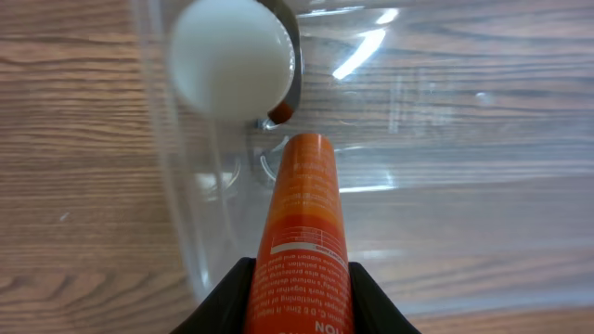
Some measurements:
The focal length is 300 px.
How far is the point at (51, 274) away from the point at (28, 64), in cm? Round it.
15 centimeters
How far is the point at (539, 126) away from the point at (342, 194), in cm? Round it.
13 centimeters
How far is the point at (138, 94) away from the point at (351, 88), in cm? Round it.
13 centimeters
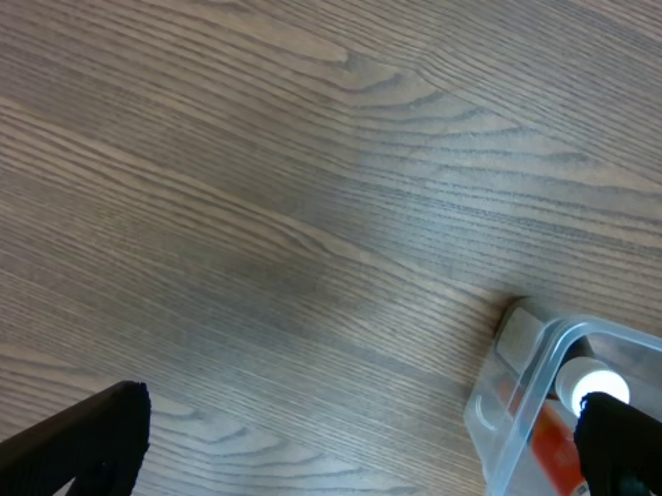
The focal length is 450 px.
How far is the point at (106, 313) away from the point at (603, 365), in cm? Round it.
32 centimeters
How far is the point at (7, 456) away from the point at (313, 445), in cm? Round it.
30 centimeters
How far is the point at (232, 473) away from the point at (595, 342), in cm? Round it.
29 centimeters
